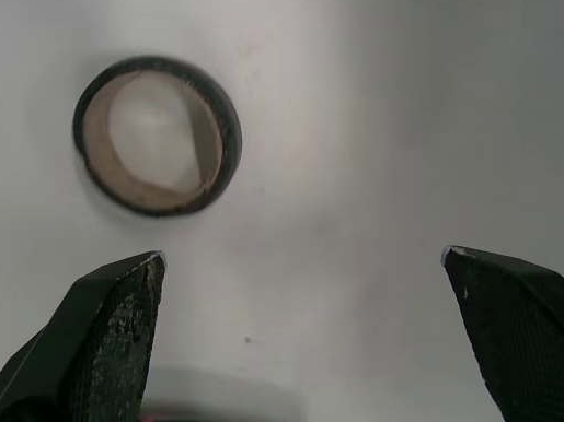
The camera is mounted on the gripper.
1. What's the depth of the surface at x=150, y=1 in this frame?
3.7 in
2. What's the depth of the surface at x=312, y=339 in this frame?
4.8 in
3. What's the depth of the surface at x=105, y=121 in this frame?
4.0 in
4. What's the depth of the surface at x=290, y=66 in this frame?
3.8 in
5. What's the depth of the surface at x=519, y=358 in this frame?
3.0 in
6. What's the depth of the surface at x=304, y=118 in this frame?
4.0 in
